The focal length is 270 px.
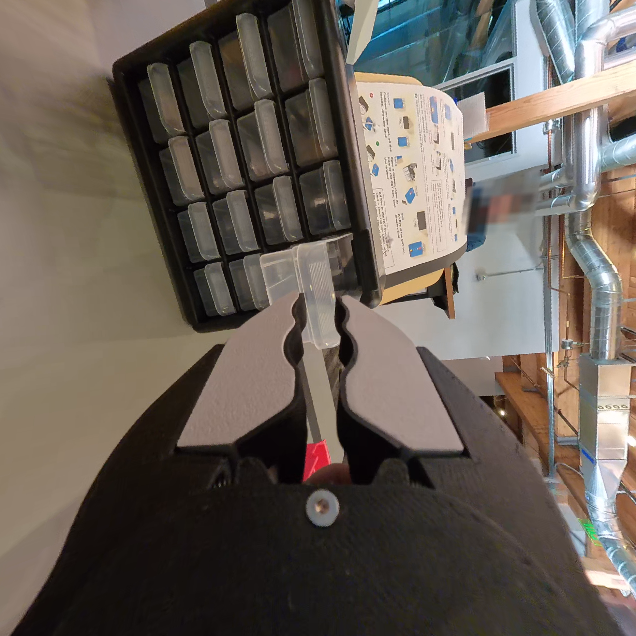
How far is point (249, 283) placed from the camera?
0.270 m

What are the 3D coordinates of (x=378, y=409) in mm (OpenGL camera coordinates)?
(16, -24, -72)

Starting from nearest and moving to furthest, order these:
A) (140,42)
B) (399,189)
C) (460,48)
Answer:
(140,42), (399,189), (460,48)

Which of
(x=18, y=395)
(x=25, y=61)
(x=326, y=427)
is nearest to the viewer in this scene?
(x=18, y=395)

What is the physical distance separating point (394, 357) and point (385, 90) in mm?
494

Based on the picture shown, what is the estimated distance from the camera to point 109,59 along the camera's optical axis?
26.6cm

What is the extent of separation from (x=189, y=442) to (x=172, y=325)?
261 millimetres

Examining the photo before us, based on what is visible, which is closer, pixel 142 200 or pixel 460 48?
pixel 142 200

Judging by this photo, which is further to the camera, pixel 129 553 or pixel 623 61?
pixel 623 61

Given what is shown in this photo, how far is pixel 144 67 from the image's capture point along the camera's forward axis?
0.252 m

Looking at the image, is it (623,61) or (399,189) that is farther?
(623,61)

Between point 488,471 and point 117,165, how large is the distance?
0.346 metres

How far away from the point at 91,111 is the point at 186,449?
1.060 feet

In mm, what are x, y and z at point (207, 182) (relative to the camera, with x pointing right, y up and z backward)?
(-107, 132, -272)

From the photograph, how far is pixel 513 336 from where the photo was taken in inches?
172.26

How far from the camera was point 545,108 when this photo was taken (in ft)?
6.879

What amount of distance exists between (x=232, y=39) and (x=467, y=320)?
4.953 m

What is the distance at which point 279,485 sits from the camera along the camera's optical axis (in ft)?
0.172

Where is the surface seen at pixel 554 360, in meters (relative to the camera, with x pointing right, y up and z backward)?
(3.724, -0.668, -4.259)

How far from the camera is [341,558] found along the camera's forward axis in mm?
43

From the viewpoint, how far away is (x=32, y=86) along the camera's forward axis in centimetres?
20.4

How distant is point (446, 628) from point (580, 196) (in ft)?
11.492

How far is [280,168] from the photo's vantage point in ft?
0.795
